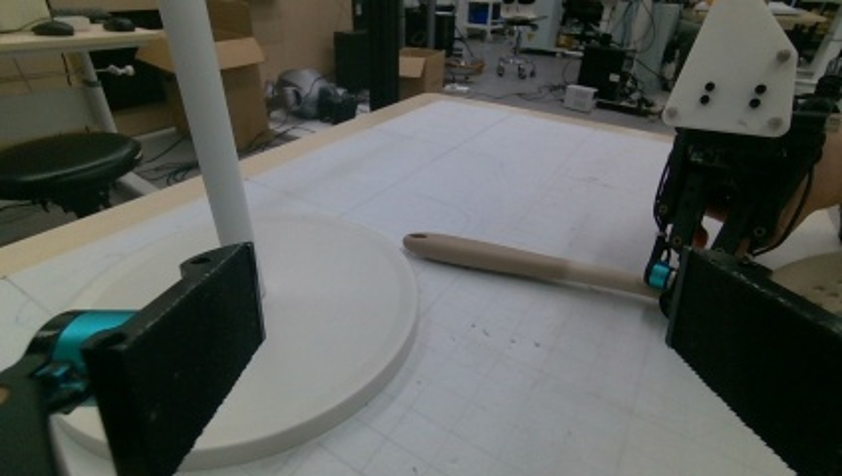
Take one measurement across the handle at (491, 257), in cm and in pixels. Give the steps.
Actual size ≈ 17.1 cm
Edges: (403, 241), (647, 286)
Size in the image = √((647 - 403)² + (286 - 241)²) = 248 px
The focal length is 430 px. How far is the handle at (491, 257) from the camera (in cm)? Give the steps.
Depth = focal length × actual size / size in the image = 430 × 17.1 / 248 = 29.6 cm
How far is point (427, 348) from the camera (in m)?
0.252
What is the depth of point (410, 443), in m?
0.199
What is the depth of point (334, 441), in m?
0.198
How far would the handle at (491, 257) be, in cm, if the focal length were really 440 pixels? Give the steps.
Depth = focal length × actual size / size in the image = 440 × 17.1 / 248 = 30.3 cm
